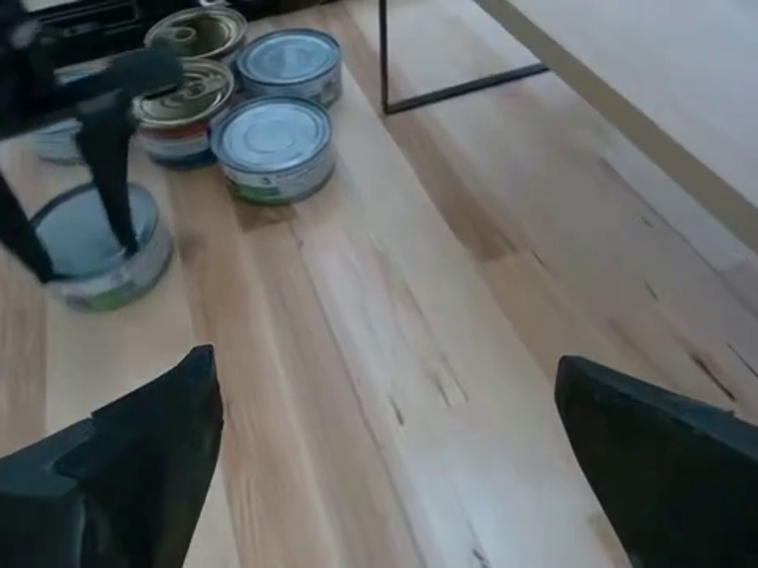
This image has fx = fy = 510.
As shown by the wrist cam, the gripper reaches the Wild Planet salmon tin at pixel 289,62 in aim by moving up.
To be in line with the Wild Planet salmon tin at pixel 289,62, the fingertips should slide 6.0 centimetres to the left.
